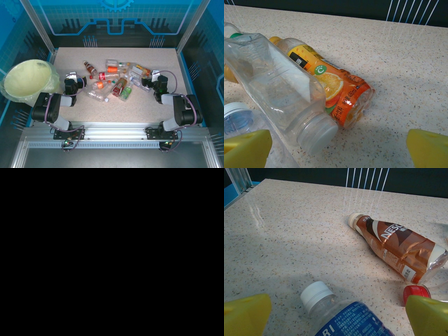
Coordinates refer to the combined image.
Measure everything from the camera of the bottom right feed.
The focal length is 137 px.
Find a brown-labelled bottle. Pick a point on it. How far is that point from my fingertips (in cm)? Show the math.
Where the fingertips would meet: at (337, 301), depth ≈ 9.3 cm
Brown-labelled bottle: at (395, 249), depth ≈ 17.6 cm
Ahead = object depth − fingertip depth = 17.6 − 9.3 = 8.3 cm
Right of the fingertips ≈ 7.7 cm
Down from the fingertips ≈ -3.6 cm
Total distance = √(ahead² + right² + down²) = √(8.3² + 7.7² + (-3.6)²) = 11.9 cm
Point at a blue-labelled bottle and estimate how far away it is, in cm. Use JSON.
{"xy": [344, 316], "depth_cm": 10.6}
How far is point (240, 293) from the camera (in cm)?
17.0
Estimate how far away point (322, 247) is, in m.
0.235
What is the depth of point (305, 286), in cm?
18.3
